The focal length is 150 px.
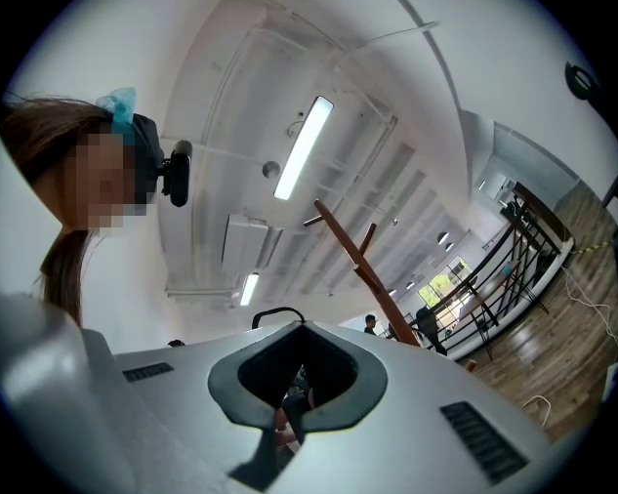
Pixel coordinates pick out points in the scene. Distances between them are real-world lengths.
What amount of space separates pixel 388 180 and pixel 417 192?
141.6 cm

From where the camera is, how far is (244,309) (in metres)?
3.85

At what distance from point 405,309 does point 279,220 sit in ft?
23.64

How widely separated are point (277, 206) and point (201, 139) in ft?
4.73

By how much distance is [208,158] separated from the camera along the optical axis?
1405 mm

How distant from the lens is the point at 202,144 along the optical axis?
3.814 feet

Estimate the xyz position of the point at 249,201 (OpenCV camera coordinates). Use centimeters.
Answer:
(-88.2, -67.2, 204.3)

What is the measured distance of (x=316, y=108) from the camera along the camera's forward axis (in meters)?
1.15

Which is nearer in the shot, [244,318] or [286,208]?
[286,208]

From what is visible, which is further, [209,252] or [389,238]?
[389,238]

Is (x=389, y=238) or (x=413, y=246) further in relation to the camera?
(x=413, y=246)

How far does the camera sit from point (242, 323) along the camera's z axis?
141.51 inches

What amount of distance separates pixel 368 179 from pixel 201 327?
5.25 metres

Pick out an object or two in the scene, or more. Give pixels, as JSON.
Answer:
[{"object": "coat rack", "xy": [360, 267]}, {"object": "strap", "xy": [280, 308]}]

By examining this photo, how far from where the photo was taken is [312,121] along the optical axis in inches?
48.58

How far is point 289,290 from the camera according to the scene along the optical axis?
4406 mm

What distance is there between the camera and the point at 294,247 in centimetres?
326.5

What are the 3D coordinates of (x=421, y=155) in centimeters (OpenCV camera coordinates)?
(266.5, -216.3, 265.9)
